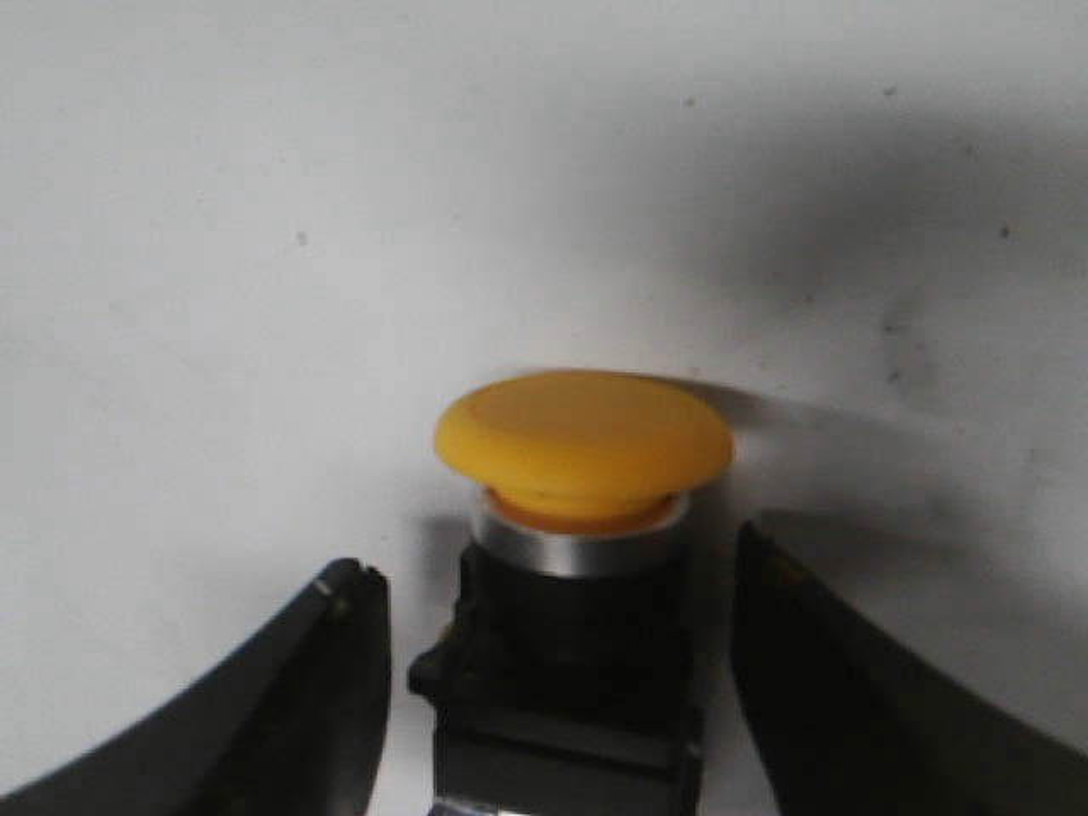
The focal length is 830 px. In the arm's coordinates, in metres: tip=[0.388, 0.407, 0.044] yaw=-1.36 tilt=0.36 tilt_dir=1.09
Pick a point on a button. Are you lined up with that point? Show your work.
Button: pixel (575, 449)
Spot straight below the gripper: (560, 617)
Error right in the image ≈ 0.007 m
Error up in the image ≈ 0.027 m
Image right, in the arm's axes = (cos(yaw), sin(yaw)) = (cos(-1.36), sin(-1.36)) = (0.209, -0.978)
Image up, in the arm's axes = (-sin(yaw), cos(yaw)) = (0.978, 0.209)
Move = error right · image right + error up · image up = 0.007 · (0.209, -0.978) + 0.027 · (0.978, 0.209) = (0.028, -0.001) m
Target = tip + move = (0.388, 0.407) + (0.028, -0.001) = (0.416, 0.406) m
Length of the move = √(0.028² + (-0.001)²) = 0.028 m
Lined up (within 0.02 m)? 0.028 ≥ 0.02, so no
